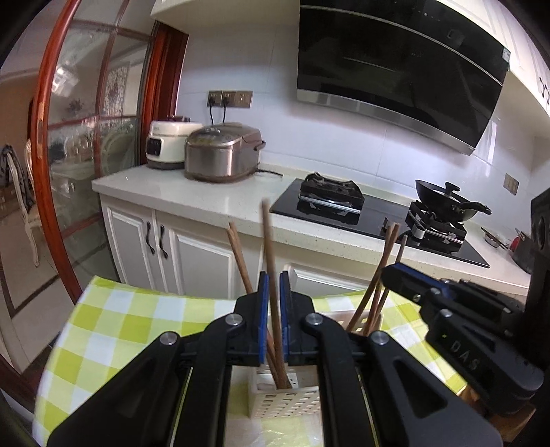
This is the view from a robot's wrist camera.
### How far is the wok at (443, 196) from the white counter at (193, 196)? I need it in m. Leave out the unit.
0.817

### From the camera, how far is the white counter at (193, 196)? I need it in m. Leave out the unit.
0.602

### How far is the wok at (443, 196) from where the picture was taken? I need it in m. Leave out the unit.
0.539

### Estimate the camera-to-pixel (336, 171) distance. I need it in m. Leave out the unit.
0.971

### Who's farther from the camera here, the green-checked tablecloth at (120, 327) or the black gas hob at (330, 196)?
black gas hob

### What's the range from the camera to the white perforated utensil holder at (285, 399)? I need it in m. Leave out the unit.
0.137

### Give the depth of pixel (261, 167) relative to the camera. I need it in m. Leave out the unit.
1.024

